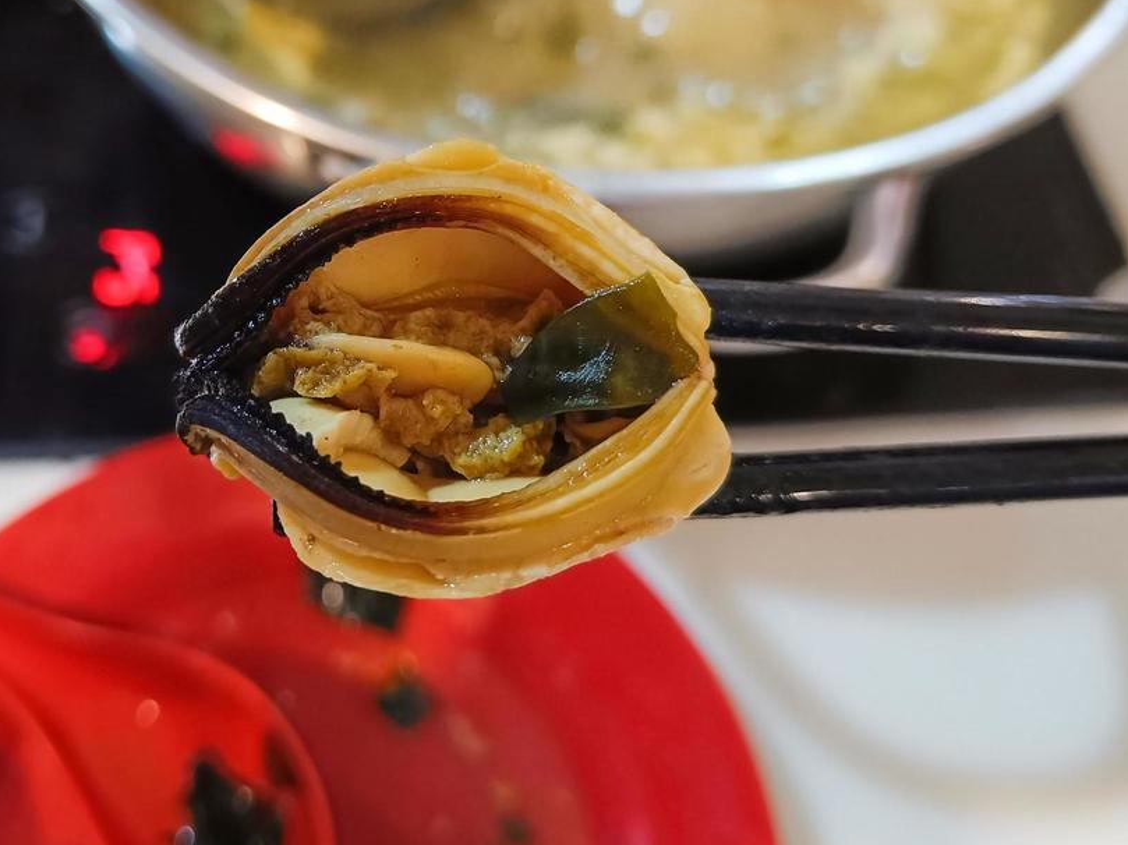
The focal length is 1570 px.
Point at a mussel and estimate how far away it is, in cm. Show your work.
Location: (453, 377)
Opposite edges: (180, 354), (711, 398)
Apparent size = sqrt((711 - 180)^2 + (398 - 354)^2) = 533 px
True size: about 5.3 cm
Depth = focal length * true size / apparent size = 1570 * 5.3 / 533 = 15.6 cm
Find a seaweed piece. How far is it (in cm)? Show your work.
Location: (601, 356)
Opposite edges: (504, 398), (678, 321)
Apparent size = sqrt((678 - 504)^2 + (398 - 321)^2) = 190 px
True size: about 1.9 cm
Depth = focal length * true size / apparent size = 1570 * 1.9 / 190 = 15.7 cm
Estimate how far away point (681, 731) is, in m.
0.220
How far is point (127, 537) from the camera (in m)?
0.235
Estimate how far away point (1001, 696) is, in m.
0.234
